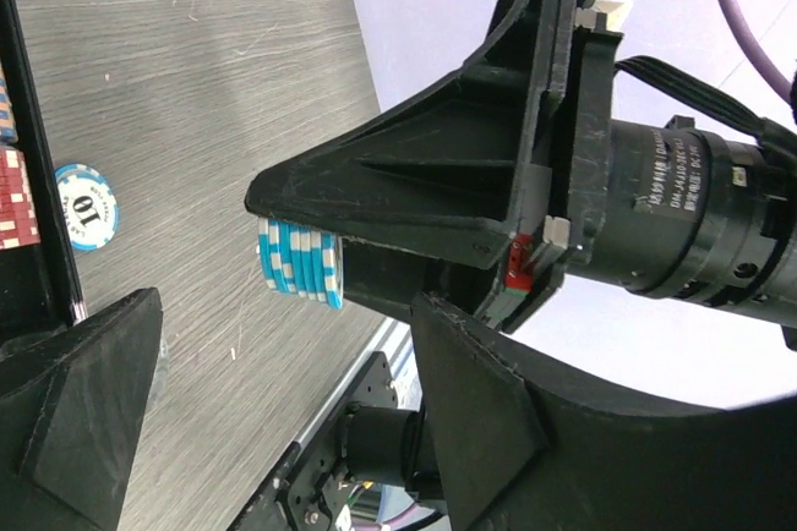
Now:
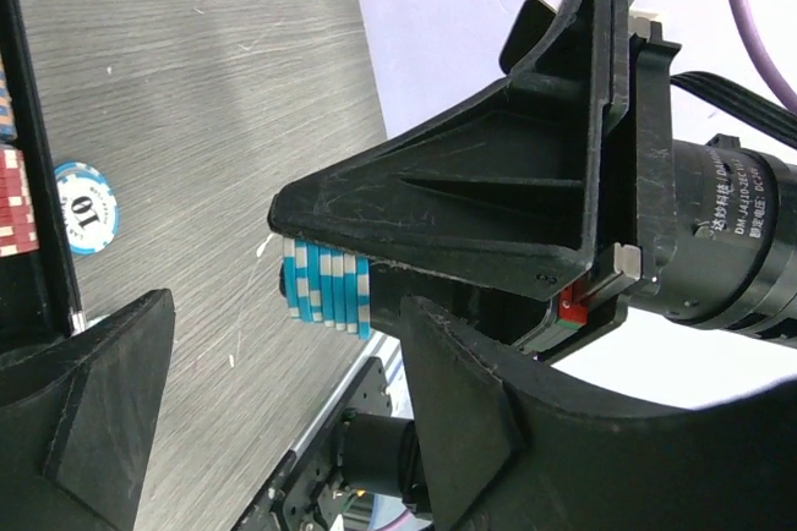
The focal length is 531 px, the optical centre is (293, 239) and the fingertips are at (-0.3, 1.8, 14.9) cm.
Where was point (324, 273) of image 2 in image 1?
[294, 248]
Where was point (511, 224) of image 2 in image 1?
[456, 201]
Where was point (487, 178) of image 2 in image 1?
[434, 160]
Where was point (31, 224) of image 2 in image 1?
[32, 219]
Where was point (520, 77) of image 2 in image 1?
[470, 69]
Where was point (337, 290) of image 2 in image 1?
[306, 263]
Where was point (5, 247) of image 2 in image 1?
[8, 240]
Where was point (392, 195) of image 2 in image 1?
[352, 178]
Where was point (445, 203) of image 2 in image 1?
[398, 184]
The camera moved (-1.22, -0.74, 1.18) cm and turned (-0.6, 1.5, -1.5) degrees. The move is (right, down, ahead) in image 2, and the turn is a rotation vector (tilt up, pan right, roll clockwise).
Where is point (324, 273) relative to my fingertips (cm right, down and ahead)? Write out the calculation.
Match in image 1: (294, 248)
Lens distortion: small
Corrected for the turn = (294, 248) rotated by (0.6, -1.5, 1.5) degrees = (280, 242)
Parallax in x = 280 - 324 = -44 px
Pixels from centre = 280 - 293 = -13 px
Depth = (focal length * move right - pixels from centre * move ahead) / parallax = (531 * (-1.22) - (-13) * 1.18) / (-44) = (-647.82 - (-15.34)) / (-44) = -632.48 / (-44) = 14.4 cm
Right of the camera = (x - centre x) * depth / focal length = (324 - 293) * 14.4 / 531 = 0.8 cm
Down from the camera = (y - centre y) * depth / focal length = (273 - 239) * 14.4 / 531 = 0.9 cm
Offset = (right, down, depth) - fingertips = (0.8, 0.9, 14.4) - (-0.3, 1.8, 14.9) = (1.1, -0.9, -0.5) cm
Would the fingertips close on that exact spot? maybe
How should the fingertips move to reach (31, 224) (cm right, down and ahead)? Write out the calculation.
Match in image 1: (32, 219)
Lens distortion: small
Corrected for the turn = (32, 219) rotated by (0.6, -1.5, 1.5) degrees = (15, 206)
Parallax in y = 206 - 224 = -18 px
Pixels from centre = 206 - 239 = -33 px
Depth = (focal length * move down - pixels from centre * move ahead) / parallax = (531 * (-0.74) - (-33) * 1.18) / (-18) = (-392.94 - (-38.94)) / (-18) = -354 / (-18) = 19.7 cm
Right of the camera = (x - centre x) * depth / focal length = (31 - 293) * 19.7 / 531 = -9.7 cm
Down from the camera = (y - centre y) * depth / focal length = (224 - 239) * 19.7 / 531 = -0.6 cm
Offset = (right, down, depth) - fingertips = (-9.7, -0.6, 19.7) - (-0.3, 1.8, 14.9) = (-9.4, -2.4, 4.8) cm
Would the fingertips close on that exact spot? no
